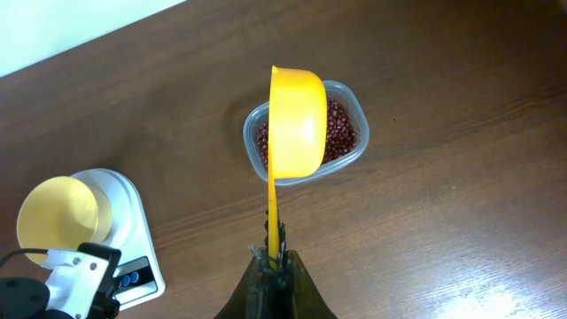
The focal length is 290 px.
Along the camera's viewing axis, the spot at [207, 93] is 496 millimetres out.
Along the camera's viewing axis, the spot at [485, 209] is 404 millimetres out.
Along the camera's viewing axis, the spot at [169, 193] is 464 millimetres out.
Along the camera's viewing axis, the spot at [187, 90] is 502 millimetres out.
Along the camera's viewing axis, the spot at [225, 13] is 527 millimetres out.
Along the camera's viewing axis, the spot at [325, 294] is 406 millimetres out.
